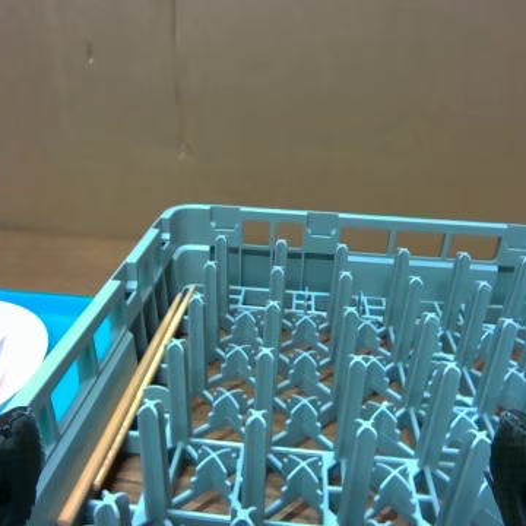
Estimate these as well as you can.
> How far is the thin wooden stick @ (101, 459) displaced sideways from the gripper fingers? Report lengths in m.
Best guess: 0.10 m left.
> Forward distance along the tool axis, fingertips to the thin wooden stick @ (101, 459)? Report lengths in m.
Around 0.13 m to go.
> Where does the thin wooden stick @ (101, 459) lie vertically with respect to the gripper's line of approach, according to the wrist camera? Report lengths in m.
A correction of 0.15 m down.
